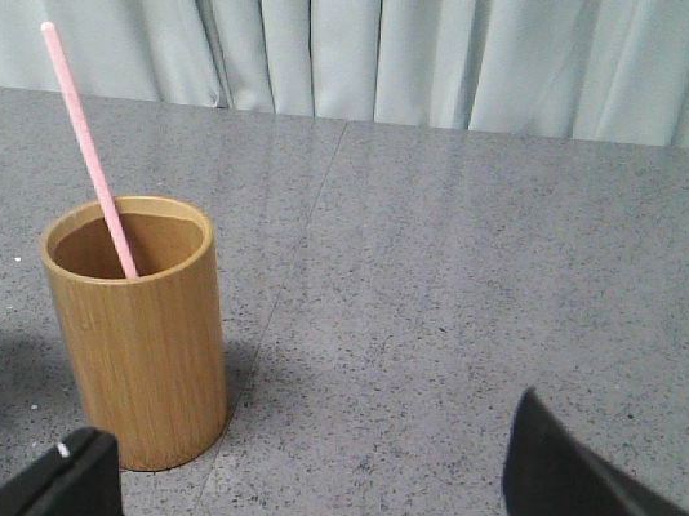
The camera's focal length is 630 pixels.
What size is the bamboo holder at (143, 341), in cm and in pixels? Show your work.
Real span ≈ 15.0 cm
Edge pixels: (122, 196), (152, 470)
Apparent span = √((152 - 122)² + (470 - 196)²) = 276 px
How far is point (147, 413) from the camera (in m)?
0.328
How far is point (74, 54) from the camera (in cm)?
78.2
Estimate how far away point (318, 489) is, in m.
0.347
